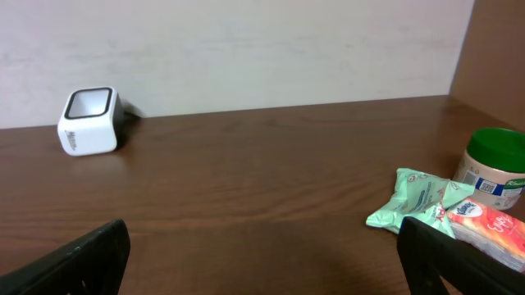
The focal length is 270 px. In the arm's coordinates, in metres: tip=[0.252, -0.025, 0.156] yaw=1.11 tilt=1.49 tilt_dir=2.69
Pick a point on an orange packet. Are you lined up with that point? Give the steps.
Orange packet: pixel (484, 226)
Going straight down, the gripper lands: below the image
Error right in the image ≈ 0.224 m
Error up in the image ≈ 0.137 m
Image right, in the arm's axes = (cos(yaw), sin(yaw)) = (cos(1.11), sin(1.11)) = (0.445, 0.896)
Image up, in the arm's axes = (-sin(yaw), cos(yaw)) = (-0.896, 0.445)
Move = error right × image right + error up × image up = 0.224 × (0.445, 0.896) + 0.137 × (-0.896, 0.445) = (-0.023, 0.262) m
New position = tip + move = (0.252, -0.025) + (-0.023, 0.262) = (0.229, 0.237) m
Distance to move = √((-0.023)² + 0.262²) = 0.263 m
Lined up (within 0.02 m)? 0.263 ≥ 0.02, so no
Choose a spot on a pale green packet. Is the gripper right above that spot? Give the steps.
Pale green packet: pixel (427, 193)
Going straight down, the gripper lands: below the image
Error right in the image ≈ 0.187 m
Error up in the image ≈ 0.180 m
Image right, in the arm's axes = (cos(yaw), sin(yaw)) = (cos(1.11), sin(1.11)) = (0.445, 0.896)
Image up, in the arm's axes = (-sin(yaw), cos(yaw)) = (-0.896, 0.445)
Move = error right × image right + error up × image up = 0.187 × (0.445, 0.896) + 0.180 × (-0.896, 0.445) = (-0.078, 0.248) m
New position = tip + move = (0.252, -0.025) + (-0.078, 0.248) = (0.174, 0.223) m
Distance to move = √((-0.078)² + 0.248²) = 0.260 m
Lined up (within 0.02 m)? 0.260 ≥ 0.02, so no
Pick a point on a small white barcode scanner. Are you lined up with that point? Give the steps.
Small white barcode scanner: pixel (90, 123)
Going straight down, the gripper lands: below the image
Error right in the image ≈ -0.288 m
Error up in the image ≈ 0.329 m
Image right, in the arm's axes = (cos(yaw), sin(yaw)) = (cos(1.11), sin(1.11)) = (0.445, 0.896)
Image up, in the arm's axes = (-sin(yaw), cos(yaw)) = (-0.896, 0.445)
Move = error right × image right + error up × image up = -0.288 × (0.445, 0.896) + 0.329 × (-0.896, 0.445) = (-0.423, -0.112) m
New position = tip + move = (0.252, -0.025) + (-0.423, -0.112) = (-0.171, -0.137) m
Distance to move = √((-0.423)² + (-0.112)²) = 0.438 m
Lined up (within 0.02 m)? 0.438 ≥ 0.02, so no
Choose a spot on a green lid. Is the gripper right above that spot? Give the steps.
Green lid: pixel (496, 144)
Going straight down, the gripper lands: below the image
Error right in the image ≈ 0.268 m
Error up in the image ≈ 0.207 m
Image right, in the arm's axes = (cos(yaw), sin(yaw)) = (cos(1.11), sin(1.11)) = (0.445, 0.896)
Image up, in the arm's axes = (-sin(yaw), cos(yaw)) = (-0.896, 0.445)
Move = error right × image right + error up × image up = 0.268 × (0.445, 0.896) + 0.207 × (-0.896, 0.445) = (-0.066, 0.332) m
New position = tip + move = (0.252, -0.025) + (-0.066, 0.332) = (0.186, 0.307) m
Distance to move = √((-0.066)² + 0.332²) = 0.338 m
Lined up (within 0.02 m)? 0.338 ≥ 0.02, so no
